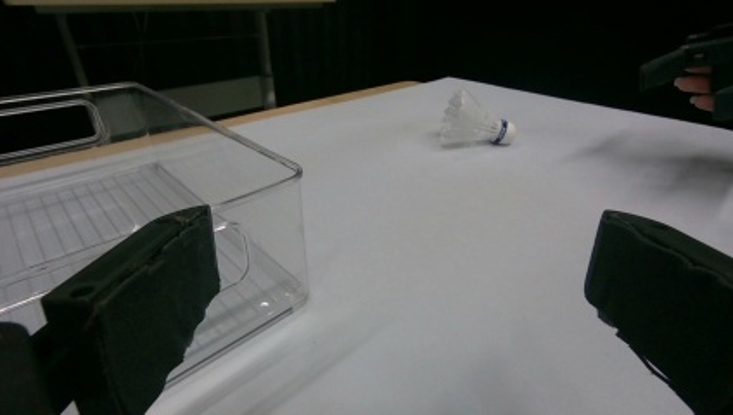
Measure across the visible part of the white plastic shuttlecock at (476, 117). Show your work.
Real span ≈ 6.6 cm
Edges: (443, 117), (502, 117)
Span in the image = 502 − 443 = 59 px
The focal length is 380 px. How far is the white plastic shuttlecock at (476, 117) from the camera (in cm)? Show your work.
Depth = focal length × real span ÷ span in the image = 380 × 6.6 ÷ 59 = 42.5 cm
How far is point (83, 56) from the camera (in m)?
1.54
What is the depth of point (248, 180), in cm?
21.5
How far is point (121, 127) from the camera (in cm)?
35.0
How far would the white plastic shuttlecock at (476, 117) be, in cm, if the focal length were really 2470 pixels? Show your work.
Depth = focal length × real span ÷ span in the image = 2470 × 6.6 ÷ 59 = 276.3 cm
